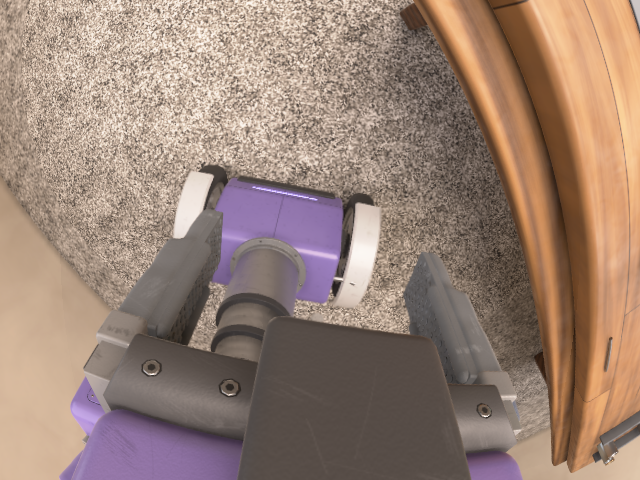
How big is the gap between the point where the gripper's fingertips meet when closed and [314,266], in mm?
671

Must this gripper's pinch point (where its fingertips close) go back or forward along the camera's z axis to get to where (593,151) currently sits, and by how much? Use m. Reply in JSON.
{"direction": "forward", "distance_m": 0.130}

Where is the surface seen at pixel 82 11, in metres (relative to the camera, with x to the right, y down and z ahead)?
(-0.849, -0.817, 0.763)

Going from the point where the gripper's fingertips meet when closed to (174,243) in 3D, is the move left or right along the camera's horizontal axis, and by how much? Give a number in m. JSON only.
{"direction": "left", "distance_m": 0.055}

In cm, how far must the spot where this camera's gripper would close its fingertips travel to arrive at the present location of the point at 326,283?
70.3

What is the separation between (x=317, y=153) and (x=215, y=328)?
3.121 ft

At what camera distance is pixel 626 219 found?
32.9cm

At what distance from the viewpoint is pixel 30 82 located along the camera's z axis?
0.873 meters

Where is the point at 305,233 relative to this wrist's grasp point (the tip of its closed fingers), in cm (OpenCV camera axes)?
(-3.6, -2.4, 67.7)

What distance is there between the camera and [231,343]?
54.7 centimetres

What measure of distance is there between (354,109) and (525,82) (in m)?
0.696

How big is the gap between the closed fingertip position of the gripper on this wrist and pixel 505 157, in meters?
0.354

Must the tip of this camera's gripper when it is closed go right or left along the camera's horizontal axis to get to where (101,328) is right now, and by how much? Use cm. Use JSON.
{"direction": "left", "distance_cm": 5.9}

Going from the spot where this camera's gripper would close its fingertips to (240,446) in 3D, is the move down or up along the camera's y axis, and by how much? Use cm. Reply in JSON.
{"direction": "down", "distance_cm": 3.1}

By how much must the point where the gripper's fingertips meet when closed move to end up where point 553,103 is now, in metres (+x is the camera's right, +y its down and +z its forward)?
(0.262, -0.161, 0.126)

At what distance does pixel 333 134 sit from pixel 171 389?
1030mm

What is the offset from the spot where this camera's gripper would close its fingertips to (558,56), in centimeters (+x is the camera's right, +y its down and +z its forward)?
(24.6, -19.7, 8.3)

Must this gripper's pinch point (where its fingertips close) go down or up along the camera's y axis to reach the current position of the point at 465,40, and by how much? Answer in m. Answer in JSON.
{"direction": "up", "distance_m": 0.240}

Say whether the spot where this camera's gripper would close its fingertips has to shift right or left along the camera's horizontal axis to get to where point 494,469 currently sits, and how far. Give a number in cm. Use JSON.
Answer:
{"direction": "right", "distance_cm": 3.8}

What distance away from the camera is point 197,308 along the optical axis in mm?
123
